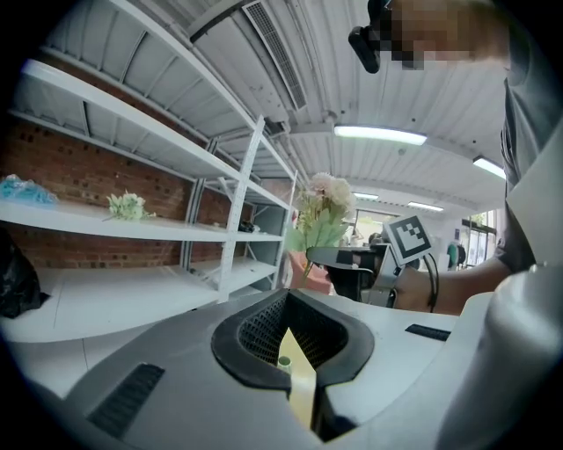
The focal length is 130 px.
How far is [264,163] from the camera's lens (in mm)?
1481

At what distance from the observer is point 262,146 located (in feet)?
3.693

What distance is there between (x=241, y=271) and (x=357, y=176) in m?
3.537

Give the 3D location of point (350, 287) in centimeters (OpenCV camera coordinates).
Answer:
(11.6, 11.2, 20.8)

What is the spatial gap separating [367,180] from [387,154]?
120.5cm

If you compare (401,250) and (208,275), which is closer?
(401,250)

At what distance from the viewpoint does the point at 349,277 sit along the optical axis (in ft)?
0.683

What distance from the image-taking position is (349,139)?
199.6 cm

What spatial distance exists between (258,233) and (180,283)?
904mm

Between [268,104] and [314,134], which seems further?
[314,134]

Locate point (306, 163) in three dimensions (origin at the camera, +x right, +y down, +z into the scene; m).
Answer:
(0.555, -1.566, 3.163)

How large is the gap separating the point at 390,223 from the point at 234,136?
1.397 meters

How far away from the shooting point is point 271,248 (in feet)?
6.202

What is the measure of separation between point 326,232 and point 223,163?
754 mm

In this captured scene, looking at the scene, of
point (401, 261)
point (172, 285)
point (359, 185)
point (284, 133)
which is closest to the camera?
point (401, 261)

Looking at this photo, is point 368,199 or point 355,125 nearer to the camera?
point 355,125

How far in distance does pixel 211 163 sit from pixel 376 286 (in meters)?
0.822

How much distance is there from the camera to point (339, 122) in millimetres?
1664

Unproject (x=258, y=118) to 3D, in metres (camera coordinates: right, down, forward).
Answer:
(-0.212, -0.857, 0.890)

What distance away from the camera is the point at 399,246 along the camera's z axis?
14.0cm

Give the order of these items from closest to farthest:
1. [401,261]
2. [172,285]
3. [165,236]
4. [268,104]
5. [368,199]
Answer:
1. [401,261]
2. [165,236]
3. [172,285]
4. [268,104]
5. [368,199]

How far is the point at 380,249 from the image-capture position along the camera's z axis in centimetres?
15.9

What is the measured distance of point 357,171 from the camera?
2.994 metres
